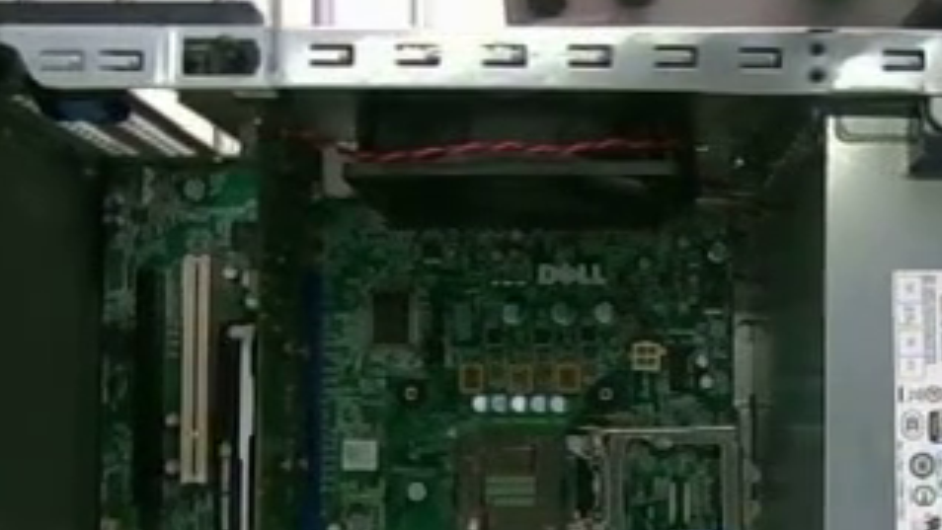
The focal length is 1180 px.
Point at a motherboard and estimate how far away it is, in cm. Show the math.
Location: (386, 436)
Edge pixels: (102, 475), (745, 489)
Size in the image = √((745 − 102)² + (489 − 475)²) = 643 px
Real size ≈ 24.6 cm
Depth = focal length × real size ÷ size in the image = 1180 × 24.6 ÷ 643 = 45.1 cm
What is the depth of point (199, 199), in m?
0.453
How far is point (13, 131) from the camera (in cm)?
35.8
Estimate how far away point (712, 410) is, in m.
0.456
